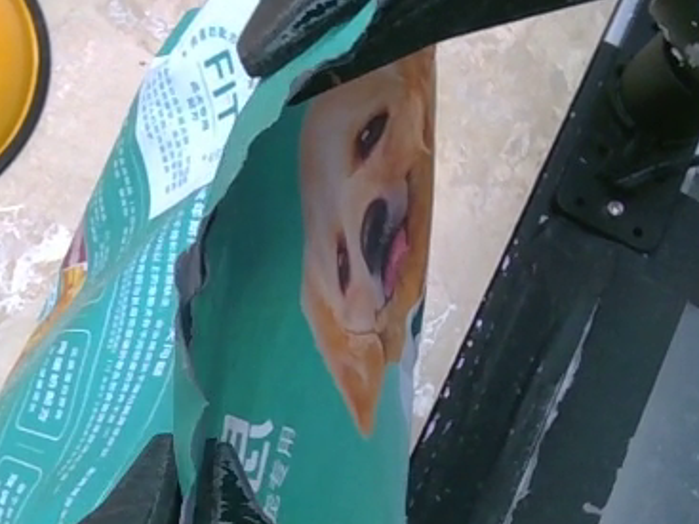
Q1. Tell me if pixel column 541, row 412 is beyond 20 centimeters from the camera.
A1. Yes

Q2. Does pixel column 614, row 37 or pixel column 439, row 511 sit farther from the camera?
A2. pixel column 614, row 37

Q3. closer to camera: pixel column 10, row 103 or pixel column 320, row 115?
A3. pixel column 320, row 115

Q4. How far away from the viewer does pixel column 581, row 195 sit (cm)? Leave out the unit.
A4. 54.1

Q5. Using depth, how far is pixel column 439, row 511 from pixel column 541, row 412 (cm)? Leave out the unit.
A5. 8.6

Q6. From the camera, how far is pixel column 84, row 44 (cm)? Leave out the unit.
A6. 50.7

